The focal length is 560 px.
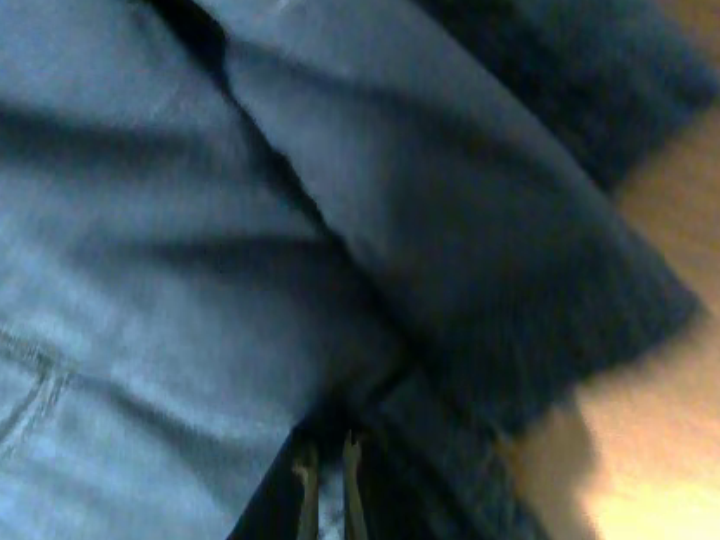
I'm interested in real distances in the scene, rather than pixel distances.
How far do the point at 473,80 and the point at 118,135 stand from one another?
0.064 meters

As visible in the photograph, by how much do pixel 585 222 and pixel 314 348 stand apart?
0.050m

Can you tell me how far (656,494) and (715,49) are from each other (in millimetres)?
80

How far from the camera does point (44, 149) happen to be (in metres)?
0.103

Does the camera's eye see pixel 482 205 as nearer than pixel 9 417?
Yes

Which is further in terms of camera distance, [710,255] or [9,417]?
[9,417]

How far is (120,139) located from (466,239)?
0.065 metres

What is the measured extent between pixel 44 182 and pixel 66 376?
1.58 inches

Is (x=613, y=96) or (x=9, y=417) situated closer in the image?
(x=613, y=96)

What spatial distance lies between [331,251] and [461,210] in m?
0.024

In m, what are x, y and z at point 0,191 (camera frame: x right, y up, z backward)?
(-0.070, 0.015, -0.105)

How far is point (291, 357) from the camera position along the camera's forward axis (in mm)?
101

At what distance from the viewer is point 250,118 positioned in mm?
100

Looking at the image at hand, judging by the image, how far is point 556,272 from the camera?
0.097 m

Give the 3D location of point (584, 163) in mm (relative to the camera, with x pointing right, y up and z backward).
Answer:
(36, 17, -91)

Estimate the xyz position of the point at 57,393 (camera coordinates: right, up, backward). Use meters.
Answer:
(-0.064, -0.026, -0.115)

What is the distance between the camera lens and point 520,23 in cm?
8.7

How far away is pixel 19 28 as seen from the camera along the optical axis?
98 mm

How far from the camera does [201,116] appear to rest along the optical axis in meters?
0.099

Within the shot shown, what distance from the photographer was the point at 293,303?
101mm

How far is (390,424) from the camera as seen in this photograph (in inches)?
4.02
